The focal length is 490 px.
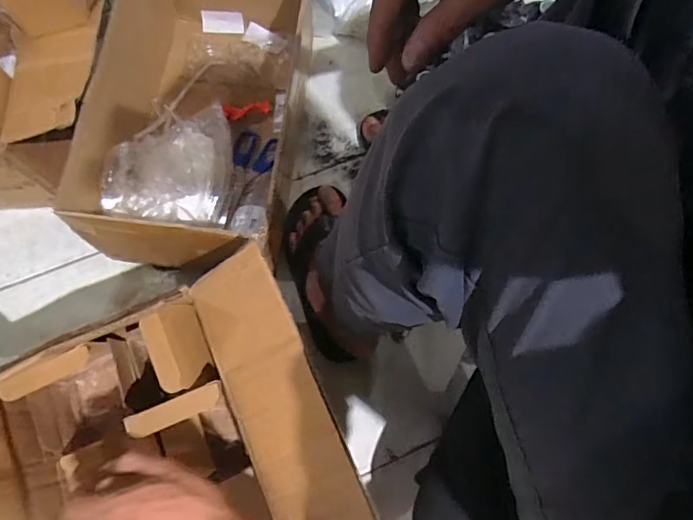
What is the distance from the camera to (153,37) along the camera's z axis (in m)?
0.675

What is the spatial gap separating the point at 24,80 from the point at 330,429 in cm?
50.8

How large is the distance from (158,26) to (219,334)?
47.5 centimetres

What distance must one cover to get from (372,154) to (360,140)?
1.539 feet

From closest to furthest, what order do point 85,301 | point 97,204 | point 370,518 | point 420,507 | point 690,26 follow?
point 690,26 → point 370,518 → point 420,507 → point 97,204 → point 85,301

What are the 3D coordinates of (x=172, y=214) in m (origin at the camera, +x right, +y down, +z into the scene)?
(-0.218, -0.057, 0.606)

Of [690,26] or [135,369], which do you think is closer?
[690,26]

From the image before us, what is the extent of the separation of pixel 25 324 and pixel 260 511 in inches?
15.72

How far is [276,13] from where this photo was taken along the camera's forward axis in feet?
2.381

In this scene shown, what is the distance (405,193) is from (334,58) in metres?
0.606

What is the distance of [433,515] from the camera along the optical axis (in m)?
0.517

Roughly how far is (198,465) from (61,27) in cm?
50.7

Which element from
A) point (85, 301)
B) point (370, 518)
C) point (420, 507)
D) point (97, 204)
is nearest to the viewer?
point (370, 518)

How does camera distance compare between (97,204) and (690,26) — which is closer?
(690,26)

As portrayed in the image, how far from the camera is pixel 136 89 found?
0.666 metres

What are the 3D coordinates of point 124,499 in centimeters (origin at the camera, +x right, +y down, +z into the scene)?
(-17.1, 18.3, 37.9)

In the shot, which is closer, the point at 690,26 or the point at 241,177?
the point at 690,26

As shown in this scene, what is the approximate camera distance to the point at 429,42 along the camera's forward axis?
0.843 feet

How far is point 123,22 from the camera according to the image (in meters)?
0.609

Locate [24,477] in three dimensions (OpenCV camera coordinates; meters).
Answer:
(-0.305, 0.204, 0.463)

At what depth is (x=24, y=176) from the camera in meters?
0.576

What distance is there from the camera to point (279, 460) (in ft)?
1.430

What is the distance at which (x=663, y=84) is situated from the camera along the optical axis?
0.296 meters
